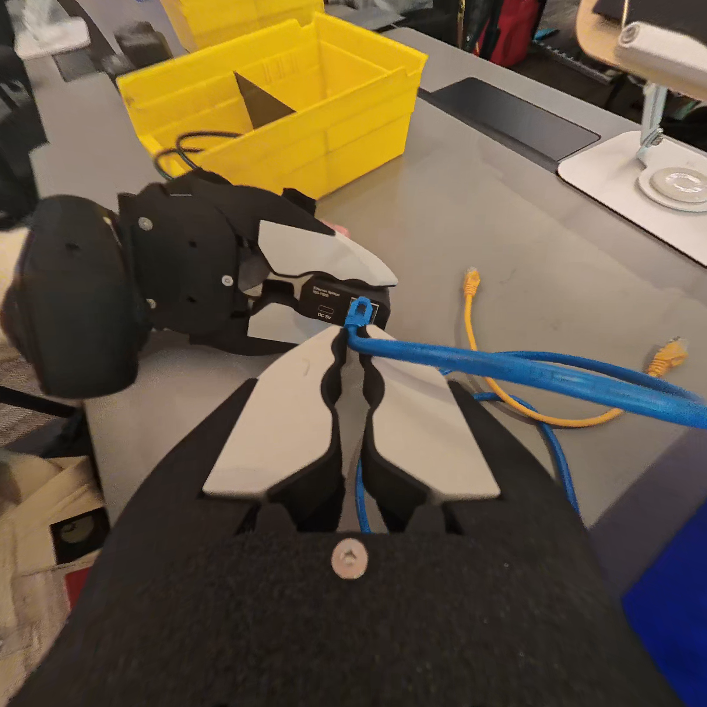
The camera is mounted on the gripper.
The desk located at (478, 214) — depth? 35.2 centimeters.
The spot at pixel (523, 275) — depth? 30.6 centimeters.
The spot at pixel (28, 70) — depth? 67.7 centimeters.
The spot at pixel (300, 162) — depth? 32.1 centimeters.
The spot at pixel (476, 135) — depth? 43.1 centimeters.
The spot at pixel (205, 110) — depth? 39.4 centimeters.
